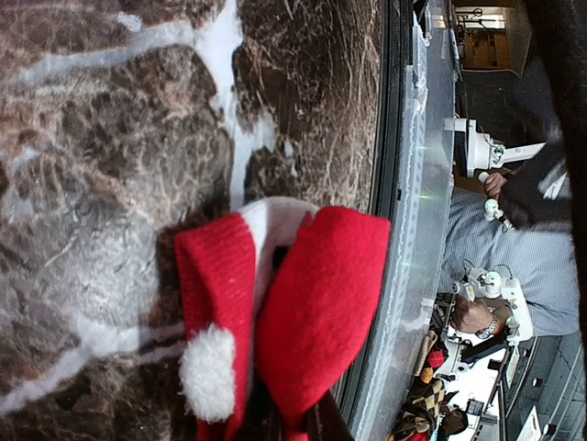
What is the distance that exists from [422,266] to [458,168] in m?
0.64

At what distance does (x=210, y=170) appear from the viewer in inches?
2.69

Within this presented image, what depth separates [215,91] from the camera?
0.07 meters

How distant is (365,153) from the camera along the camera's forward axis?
14.7cm

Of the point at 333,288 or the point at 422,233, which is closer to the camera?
the point at 333,288

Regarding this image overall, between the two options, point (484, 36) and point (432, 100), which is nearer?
point (432, 100)

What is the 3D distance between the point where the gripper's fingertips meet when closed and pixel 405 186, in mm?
162

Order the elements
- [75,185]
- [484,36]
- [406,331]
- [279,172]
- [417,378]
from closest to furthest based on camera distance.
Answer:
[75,185] → [279,172] → [406,331] → [417,378] → [484,36]

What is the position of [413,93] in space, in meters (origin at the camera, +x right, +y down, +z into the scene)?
(0.097, -0.097, 0.212)

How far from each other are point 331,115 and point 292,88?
28 mm

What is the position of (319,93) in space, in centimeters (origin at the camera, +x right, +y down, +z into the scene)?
(1.2, -4.5, 10.4)

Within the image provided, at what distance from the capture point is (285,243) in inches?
3.15

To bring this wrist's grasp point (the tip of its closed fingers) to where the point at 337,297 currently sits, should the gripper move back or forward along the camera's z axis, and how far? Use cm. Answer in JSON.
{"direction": "back", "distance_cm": 2.2}

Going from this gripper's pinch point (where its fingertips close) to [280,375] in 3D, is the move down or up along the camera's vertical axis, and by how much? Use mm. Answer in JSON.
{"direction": "up", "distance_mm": 17}

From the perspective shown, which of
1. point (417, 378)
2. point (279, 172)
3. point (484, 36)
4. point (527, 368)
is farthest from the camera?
point (484, 36)

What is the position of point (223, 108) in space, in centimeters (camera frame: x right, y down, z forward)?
(-1.4, -2.6, 6.8)

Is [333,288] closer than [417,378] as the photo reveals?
Yes

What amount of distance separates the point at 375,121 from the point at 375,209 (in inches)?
1.94

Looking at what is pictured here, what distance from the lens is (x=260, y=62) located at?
0.250ft

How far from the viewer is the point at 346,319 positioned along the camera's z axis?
72mm

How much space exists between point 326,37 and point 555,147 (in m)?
0.10

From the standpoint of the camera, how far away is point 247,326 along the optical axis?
0.07 m

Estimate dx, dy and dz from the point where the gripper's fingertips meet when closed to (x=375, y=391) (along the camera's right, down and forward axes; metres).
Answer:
(0.075, 0.092, 0.145)

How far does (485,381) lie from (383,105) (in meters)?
3.22

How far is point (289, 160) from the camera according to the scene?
0.09 metres

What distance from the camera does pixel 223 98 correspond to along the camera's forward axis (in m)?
0.07

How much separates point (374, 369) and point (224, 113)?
21.8 cm
